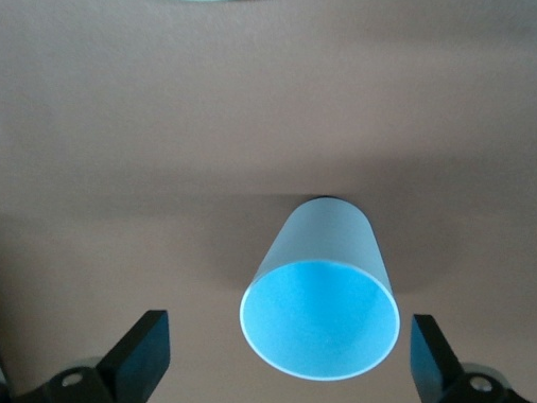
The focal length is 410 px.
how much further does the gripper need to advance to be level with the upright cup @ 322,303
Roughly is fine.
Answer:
About 0.09 m
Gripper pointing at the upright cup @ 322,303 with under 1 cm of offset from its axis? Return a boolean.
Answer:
False
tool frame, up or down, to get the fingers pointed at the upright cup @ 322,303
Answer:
Down
